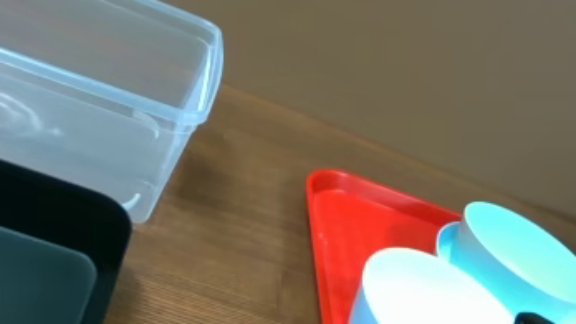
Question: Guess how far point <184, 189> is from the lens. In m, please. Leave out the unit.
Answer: 0.415

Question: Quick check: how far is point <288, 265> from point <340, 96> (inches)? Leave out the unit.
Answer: 11.1

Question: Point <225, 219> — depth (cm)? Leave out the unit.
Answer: 40.8

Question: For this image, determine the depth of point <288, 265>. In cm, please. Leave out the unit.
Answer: 39.7

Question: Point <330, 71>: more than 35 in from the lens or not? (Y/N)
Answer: N

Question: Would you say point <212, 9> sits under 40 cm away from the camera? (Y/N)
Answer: N

